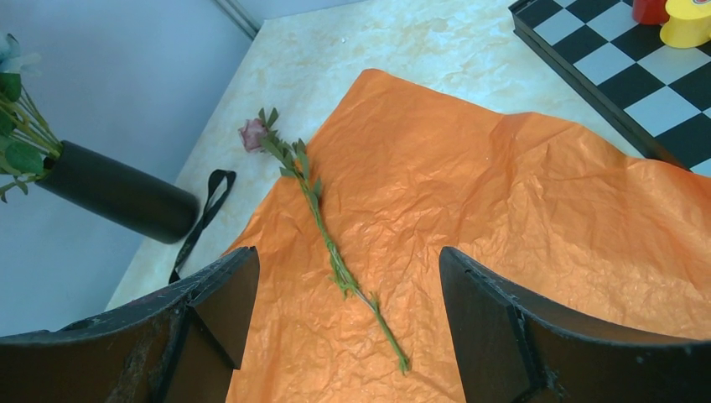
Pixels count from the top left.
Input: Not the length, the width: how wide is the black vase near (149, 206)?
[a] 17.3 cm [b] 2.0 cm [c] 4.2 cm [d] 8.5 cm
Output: d
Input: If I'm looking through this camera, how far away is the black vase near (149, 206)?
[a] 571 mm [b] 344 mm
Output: a
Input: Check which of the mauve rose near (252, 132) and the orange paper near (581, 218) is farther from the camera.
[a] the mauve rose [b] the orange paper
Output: a
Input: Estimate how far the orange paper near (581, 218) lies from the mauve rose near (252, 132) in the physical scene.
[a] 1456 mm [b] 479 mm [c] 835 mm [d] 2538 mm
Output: b
